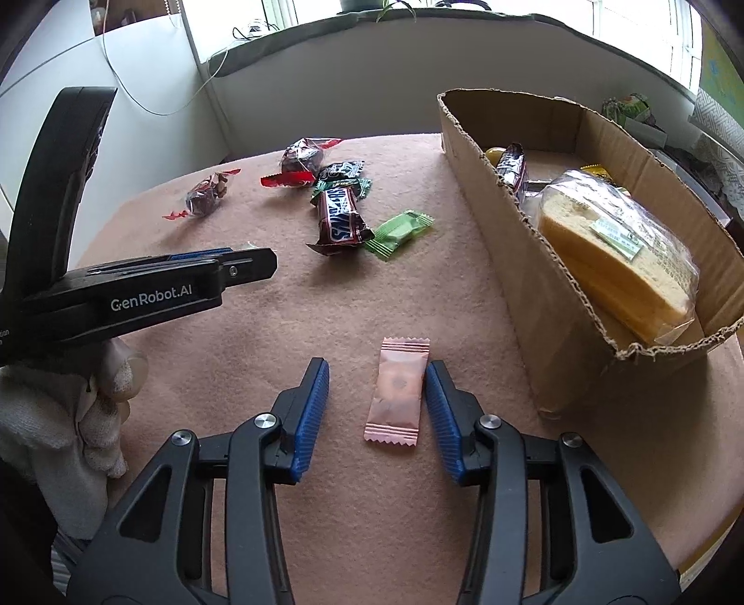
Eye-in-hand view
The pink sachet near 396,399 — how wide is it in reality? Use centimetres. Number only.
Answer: 1.9
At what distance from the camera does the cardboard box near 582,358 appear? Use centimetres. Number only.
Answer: 6.6
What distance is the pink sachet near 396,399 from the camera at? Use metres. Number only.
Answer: 0.115
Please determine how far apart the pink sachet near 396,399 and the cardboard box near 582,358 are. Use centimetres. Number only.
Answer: 7.5
